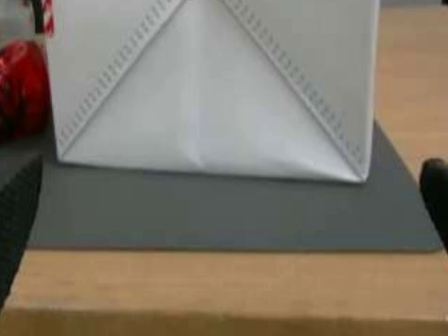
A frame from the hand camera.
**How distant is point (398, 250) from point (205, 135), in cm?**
About 11.7 centimeters.

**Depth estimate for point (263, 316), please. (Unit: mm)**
About 176 millimeters from the camera.

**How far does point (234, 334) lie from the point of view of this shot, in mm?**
179 millimeters, roughly.

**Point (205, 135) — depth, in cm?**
That's 27.4 centimeters.

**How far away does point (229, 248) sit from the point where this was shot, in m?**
Depth: 0.209 meters.

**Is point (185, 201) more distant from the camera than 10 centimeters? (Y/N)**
Y

